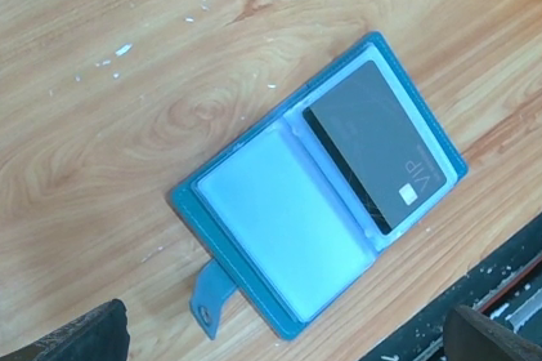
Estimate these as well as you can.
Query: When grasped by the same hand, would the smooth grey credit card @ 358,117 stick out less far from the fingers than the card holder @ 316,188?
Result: yes
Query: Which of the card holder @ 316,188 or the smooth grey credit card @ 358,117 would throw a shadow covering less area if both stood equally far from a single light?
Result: the smooth grey credit card
